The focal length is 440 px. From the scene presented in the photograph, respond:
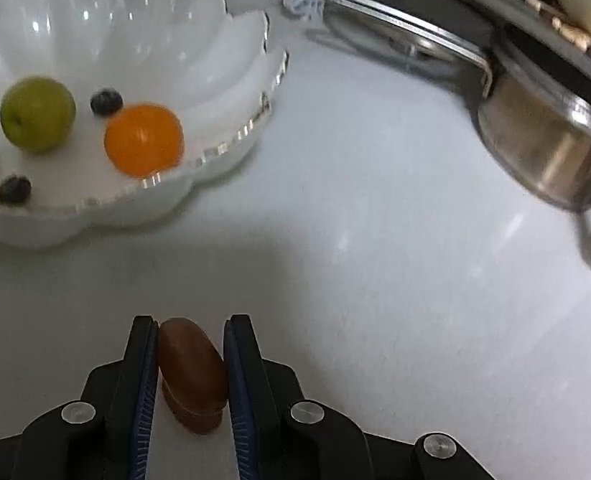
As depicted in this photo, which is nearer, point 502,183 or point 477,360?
point 477,360

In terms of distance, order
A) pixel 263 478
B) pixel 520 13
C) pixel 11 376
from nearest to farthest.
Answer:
pixel 263 478 < pixel 11 376 < pixel 520 13

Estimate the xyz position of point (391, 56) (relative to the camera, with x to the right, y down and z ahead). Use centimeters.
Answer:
(10.9, -19.0, 43.6)

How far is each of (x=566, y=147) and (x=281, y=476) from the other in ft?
1.07

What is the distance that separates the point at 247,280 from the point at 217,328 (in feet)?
0.11

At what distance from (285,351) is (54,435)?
0.497ft

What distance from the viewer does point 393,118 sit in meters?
0.36

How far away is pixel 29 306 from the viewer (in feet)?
0.62

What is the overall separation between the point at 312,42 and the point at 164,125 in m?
0.25

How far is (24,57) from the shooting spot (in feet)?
0.94

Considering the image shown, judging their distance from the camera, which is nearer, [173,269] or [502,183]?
[173,269]

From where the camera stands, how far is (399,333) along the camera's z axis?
0.746 feet

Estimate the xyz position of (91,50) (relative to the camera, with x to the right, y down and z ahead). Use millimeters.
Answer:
(-161, -156, 308)

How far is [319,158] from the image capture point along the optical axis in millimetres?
303

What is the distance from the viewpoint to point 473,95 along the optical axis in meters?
0.42

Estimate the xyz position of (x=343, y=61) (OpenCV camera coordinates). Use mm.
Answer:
(53, -171, 405)

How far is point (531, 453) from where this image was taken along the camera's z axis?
0.20m

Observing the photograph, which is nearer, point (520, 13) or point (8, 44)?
point (520, 13)

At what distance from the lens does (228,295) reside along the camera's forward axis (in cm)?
22.0

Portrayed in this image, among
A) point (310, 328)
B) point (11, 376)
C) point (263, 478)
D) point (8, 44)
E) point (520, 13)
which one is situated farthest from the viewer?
point (8, 44)

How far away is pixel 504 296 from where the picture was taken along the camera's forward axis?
0.26m

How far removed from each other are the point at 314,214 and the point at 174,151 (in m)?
0.09

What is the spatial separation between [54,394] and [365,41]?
44.3 cm
